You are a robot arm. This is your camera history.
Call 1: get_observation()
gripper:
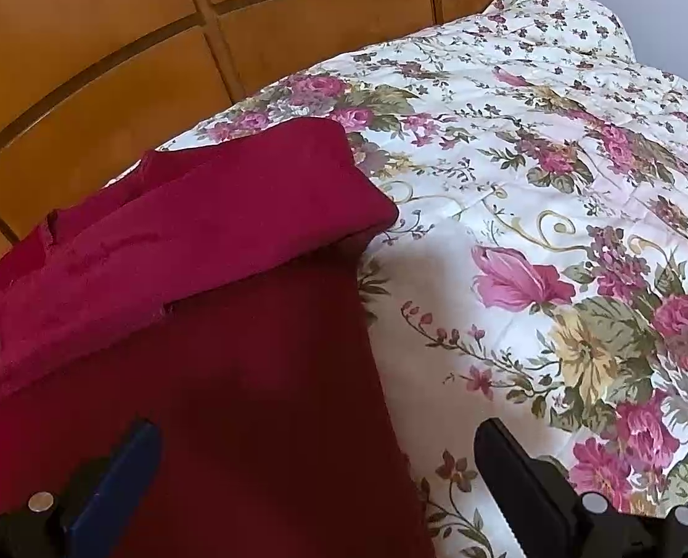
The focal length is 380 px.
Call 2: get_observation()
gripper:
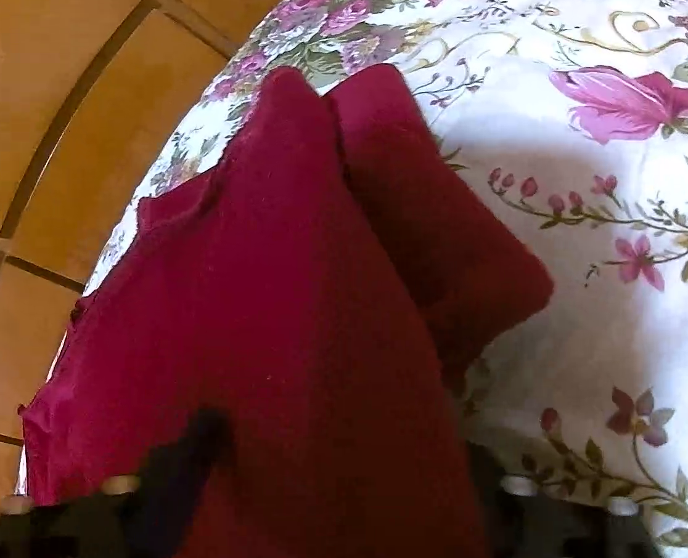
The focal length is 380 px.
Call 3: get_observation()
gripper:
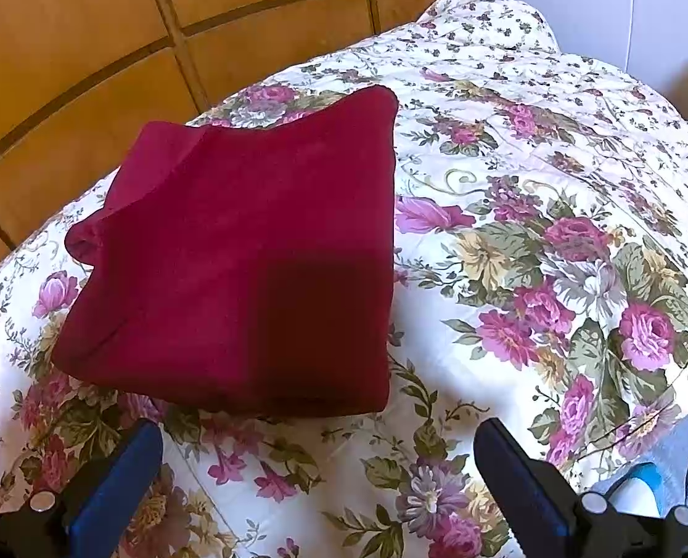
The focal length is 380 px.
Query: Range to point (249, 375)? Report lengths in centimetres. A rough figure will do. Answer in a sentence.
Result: I'd say 17 centimetres.
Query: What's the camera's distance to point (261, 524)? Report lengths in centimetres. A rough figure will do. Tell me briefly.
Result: 17 centimetres or so.
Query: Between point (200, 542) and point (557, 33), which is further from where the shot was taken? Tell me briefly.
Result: Looks like point (557, 33).
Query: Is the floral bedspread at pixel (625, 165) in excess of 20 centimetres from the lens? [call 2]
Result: nope
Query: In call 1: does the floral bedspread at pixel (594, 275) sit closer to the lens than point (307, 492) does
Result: nope
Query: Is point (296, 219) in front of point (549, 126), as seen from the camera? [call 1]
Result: yep
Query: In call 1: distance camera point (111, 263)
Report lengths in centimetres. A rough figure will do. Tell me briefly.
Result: About 23 centimetres.
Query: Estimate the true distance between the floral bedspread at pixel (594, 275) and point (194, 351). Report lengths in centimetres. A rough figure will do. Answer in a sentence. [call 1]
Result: I'd say 24 centimetres.
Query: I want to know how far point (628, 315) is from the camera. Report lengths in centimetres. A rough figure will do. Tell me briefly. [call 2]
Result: Depth: 8 centimetres.
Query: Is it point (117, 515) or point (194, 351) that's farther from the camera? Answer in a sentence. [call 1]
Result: I'd go with point (194, 351).
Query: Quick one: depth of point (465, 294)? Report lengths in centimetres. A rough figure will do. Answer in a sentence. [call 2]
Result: It's about 11 centimetres away.
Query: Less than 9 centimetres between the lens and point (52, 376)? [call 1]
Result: nope
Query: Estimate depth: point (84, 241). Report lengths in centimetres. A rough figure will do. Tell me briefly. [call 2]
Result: Maybe 43 centimetres.
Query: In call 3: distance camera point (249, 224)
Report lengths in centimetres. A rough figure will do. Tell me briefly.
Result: 22 centimetres or so.
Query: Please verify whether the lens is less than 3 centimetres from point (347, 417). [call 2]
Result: nope
